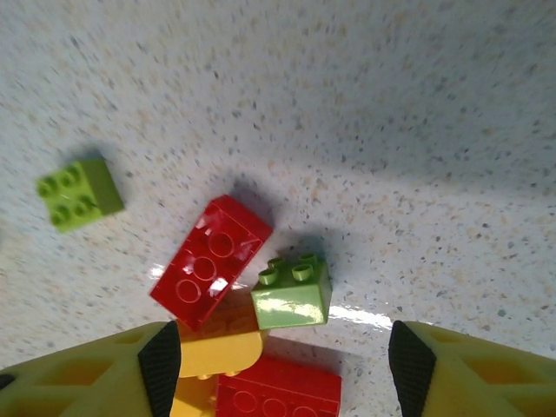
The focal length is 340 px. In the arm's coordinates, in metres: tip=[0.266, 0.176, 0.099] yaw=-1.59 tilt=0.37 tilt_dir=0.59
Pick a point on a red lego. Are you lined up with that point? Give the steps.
Red lego: at (211, 261)
Where the gripper would land: (312, 268)
Gap right in the picture ≈ -0.050 m
Gap up in the picture ≈ 0.000 m
Picture right, in the arm's axes = (cos(yaw), sin(yaw)) = (cos(-1.59), sin(-1.59)) = (-0.019, -1.000)
Picture up, in the arm's axes = (-sin(yaw), cos(yaw)) = (1.000, -0.019)
Move = gap right * picture right + gap up * picture up = -0.050 * (-0.019, -1.000) + 0.000 * (1.000, -0.019) = (0.001, 0.050) m
Target = tip + move = (0.266, 0.176) + (0.001, 0.050) = (0.267, 0.226) m
Distance to move = sqrt(0.001^2 + 0.050^2) = 0.050 m
Lined up (within 0.02 m)? 0.050 >= 0.02, so no
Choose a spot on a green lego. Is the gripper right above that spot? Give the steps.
Green lego: at (292, 292)
Where the gripper would land: (312, 268)
Gap right in the picture ≈ -0.008 m
Gap up in the picture ≈ -0.009 m
Picture right, in the arm's axes = (cos(yaw), sin(yaw)) = (cos(-1.59), sin(-1.59)) = (-0.019, -1.000)
Picture up, in the arm's axes = (-sin(yaw), cos(yaw)) = (1.000, -0.019)
Move = gap right * picture right + gap up * picture up = -0.008 * (-0.019, -1.000) + (-0.009) * (1.000, -0.019) = (-0.009, 0.008) m
Target = tip + move = (0.266, 0.176) + (-0.009, 0.008) = (0.257, 0.184) m
Distance to move = sqrt((-0.009)^2 + 0.008^2) = 0.012 m
Lined up (within 0.02 m)? 0.012 < 0.02, so yes
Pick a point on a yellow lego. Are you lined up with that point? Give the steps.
Yellow lego: at (217, 352)
Where the gripper would land: (312, 268)
Gap right in the picture ≈ -0.045 m
Gap up in the picture ≈ -0.043 m
Picture right, in the arm's axes = (cos(yaw), sin(yaw)) = (cos(-1.59), sin(-1.59)) = (-0.019, -1.000)
Picture up, in the arm's axes = (-sin(yaw), cos(yaw)) = (1.000, -0.019)
Move = gap right * picture right + gap up * picture up = -0.045 * (-0.019, -1.000) + (-0.043) * (1.000, -0.019) = (-0.042, 0.046) m
Target = tip + move = (0.266, 0.176) + (-0.042, 0.046) = (0.224, 0.222) m
Distance to move = sqrt((-0.042)^2 + 0.046^2) = 0.062 m
Lined up (within 0.02 m)? 0.062 >= 0.02, so no
